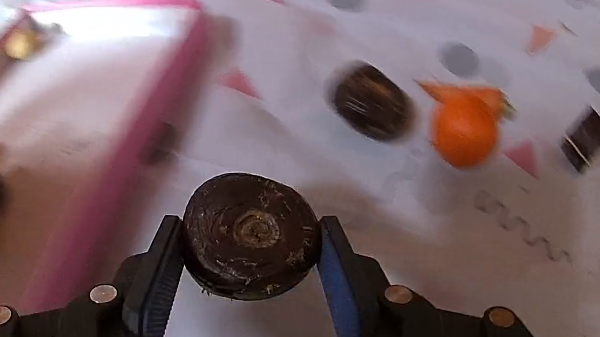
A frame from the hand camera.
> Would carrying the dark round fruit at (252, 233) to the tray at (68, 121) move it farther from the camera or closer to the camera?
farther
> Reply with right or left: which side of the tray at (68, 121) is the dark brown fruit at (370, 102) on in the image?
right
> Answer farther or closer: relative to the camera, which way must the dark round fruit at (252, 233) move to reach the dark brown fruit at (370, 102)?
farther
